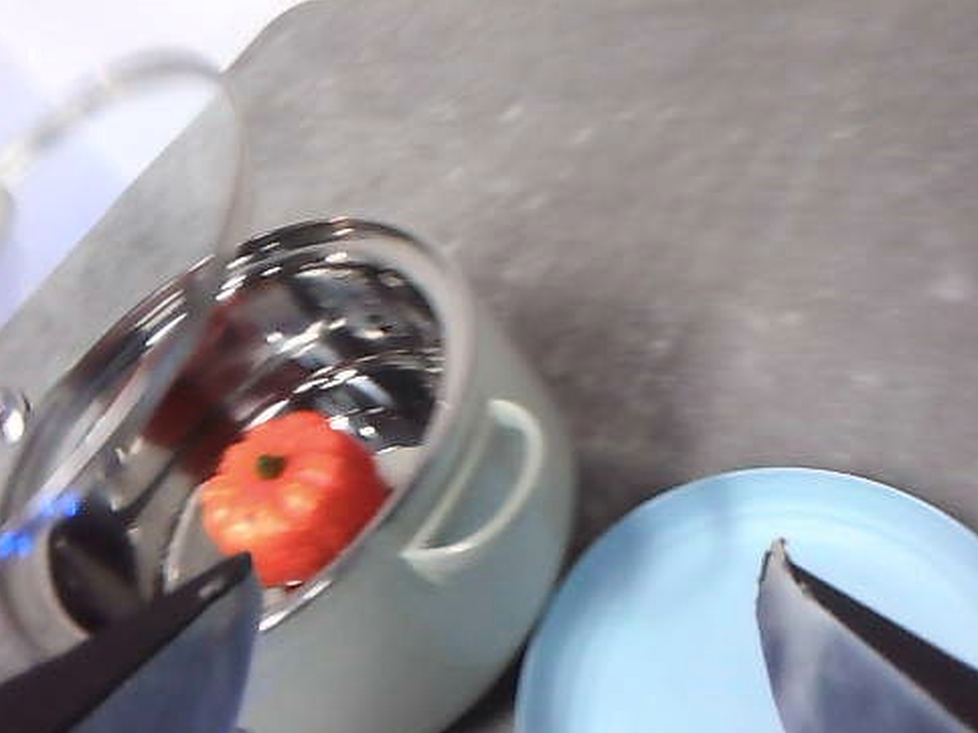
1. Pushing the plate at pixel (x=657, y=707) leftward: does that bring it nearer the image centre?
A: no
B: yes
B
2. From the camera's point of view, which way should the gripper move to reach the orange pumpkin at pixel (x=292, y=491), right or left?
A: right
B: left
B
